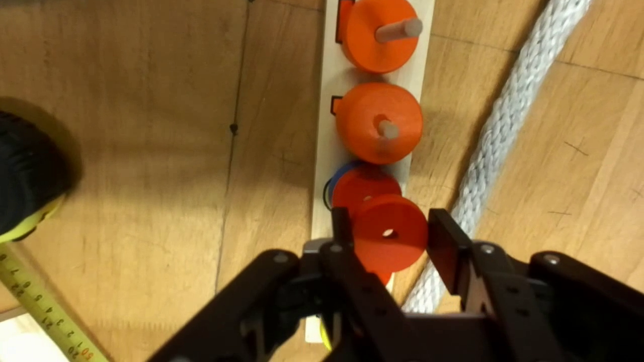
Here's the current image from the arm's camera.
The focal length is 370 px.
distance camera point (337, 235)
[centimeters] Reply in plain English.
Looks like 14.0 centimeters.
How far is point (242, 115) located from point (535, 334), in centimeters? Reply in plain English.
I get 16.3 centimeters.
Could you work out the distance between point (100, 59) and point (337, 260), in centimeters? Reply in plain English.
Estimated: 15.6 centimeters.
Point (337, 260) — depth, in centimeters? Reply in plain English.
Looks like 11.8 centimeters.
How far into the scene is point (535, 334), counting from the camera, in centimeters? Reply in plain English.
It's about 7.8 centimeters away.
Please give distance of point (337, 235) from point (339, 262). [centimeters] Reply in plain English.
Just about 2.3 centimeters.
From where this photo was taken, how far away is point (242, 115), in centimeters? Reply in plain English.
19.8 centimeters.
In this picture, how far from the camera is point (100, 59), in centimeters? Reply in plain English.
Estimated at 18.2 centimeters.
